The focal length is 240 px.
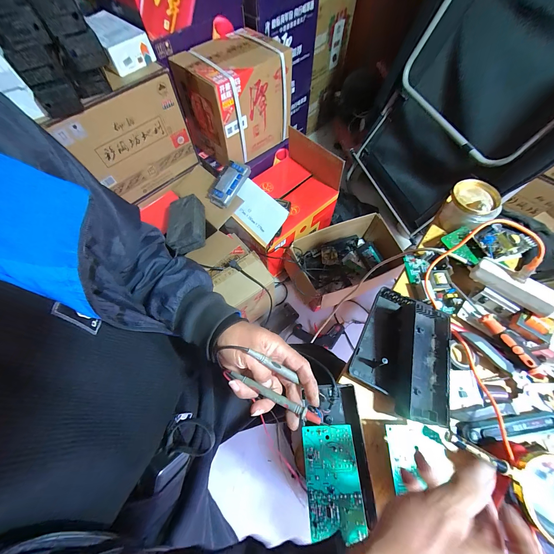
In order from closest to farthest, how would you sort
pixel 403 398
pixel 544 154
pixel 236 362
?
pixel 236 362
pixel 403 398
pixel 544 154

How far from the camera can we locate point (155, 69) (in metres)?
0.666

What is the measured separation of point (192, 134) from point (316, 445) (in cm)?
102.0

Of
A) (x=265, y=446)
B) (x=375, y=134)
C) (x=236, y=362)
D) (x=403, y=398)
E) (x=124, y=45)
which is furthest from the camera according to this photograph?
(x=375, y=134)

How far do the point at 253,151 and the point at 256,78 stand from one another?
222mm

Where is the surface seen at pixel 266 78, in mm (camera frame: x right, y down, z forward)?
(-32, -607, 738)

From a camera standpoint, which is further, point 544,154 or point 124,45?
point 124,45

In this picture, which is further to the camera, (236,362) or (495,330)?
(495,330)

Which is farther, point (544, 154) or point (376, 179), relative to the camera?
point (376, 179)

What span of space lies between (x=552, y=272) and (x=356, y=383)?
1.202ft

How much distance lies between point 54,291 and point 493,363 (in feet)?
1.941

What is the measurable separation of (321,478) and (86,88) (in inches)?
36.60

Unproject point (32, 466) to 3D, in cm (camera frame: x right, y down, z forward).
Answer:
(-19.2, 14.9, 19.0)

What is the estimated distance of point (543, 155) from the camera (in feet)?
1.813

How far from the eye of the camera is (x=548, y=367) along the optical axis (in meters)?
0.375

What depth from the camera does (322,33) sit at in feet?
3.323

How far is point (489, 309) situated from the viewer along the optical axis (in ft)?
1.386

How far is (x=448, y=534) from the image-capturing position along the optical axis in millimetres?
179

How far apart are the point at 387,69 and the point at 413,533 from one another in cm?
133.2

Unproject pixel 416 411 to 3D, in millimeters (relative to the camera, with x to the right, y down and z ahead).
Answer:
(208, 200, 360)

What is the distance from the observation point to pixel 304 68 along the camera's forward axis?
1.024m

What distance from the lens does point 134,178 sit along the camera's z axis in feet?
2.671

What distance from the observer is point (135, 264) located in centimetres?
34.6
